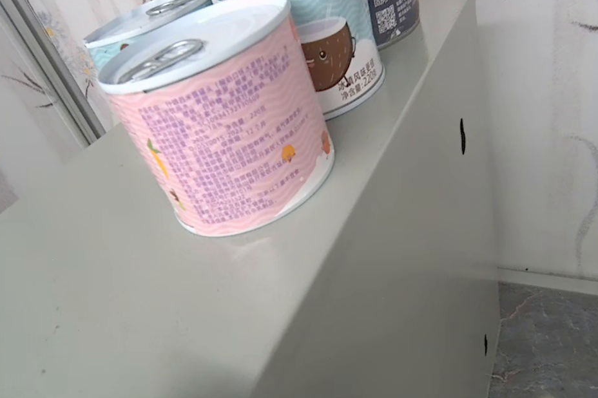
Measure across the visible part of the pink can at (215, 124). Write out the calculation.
Actual span: about 6.6 cm
Opposite edges: (143, 157), (311, 81)
Span in the image = sqrt((311 - 143)^2 + (157 - 81)^2) = 184 px
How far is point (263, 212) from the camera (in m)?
0.163
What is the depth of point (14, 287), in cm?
18.5
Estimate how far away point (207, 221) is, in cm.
16.7
